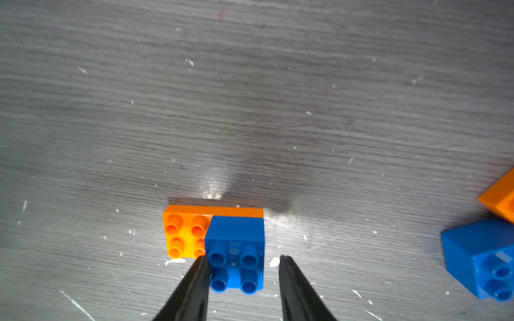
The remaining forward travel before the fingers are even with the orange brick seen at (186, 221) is 2.0 centimetres.
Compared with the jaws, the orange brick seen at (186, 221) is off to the left.
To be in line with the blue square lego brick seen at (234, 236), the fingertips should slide 0.9 centimetres left.
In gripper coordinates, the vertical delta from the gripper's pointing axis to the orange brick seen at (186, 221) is 0.9 centimetres up.
